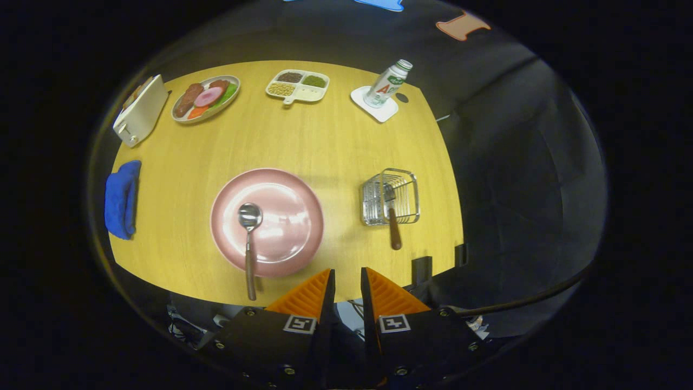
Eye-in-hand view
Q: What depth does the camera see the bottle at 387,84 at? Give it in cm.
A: 34.6 cm.
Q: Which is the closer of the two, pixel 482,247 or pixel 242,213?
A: That would be pixel 242,213.
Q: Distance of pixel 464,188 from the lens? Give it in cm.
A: I'd estimate 72.7 cm.
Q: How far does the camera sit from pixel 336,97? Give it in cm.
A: Roughly 41.5 cm from the viewpoint.
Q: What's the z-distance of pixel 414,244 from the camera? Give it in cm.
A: Around 39.5 cm.
